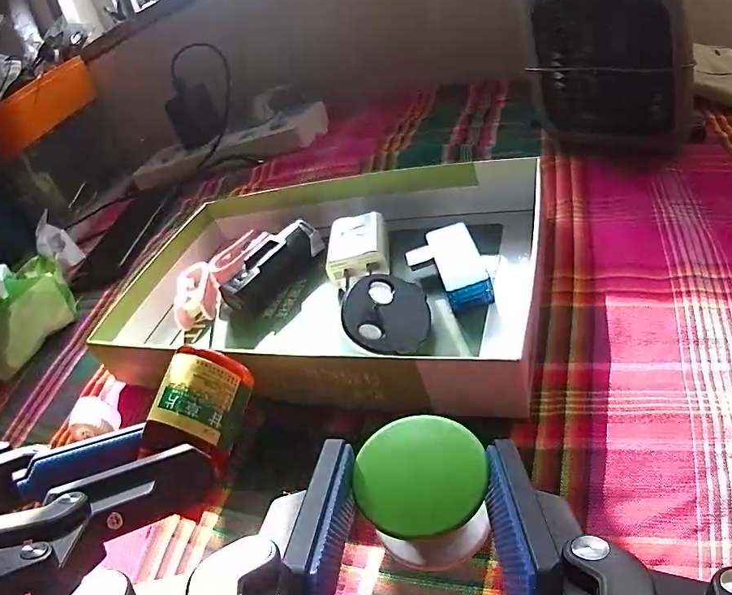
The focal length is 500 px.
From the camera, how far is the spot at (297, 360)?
194 mm
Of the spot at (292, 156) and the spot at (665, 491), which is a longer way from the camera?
The spot at (292, 156)
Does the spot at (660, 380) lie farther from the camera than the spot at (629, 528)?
Yes
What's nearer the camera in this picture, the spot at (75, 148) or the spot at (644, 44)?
The spot at (644, 44)
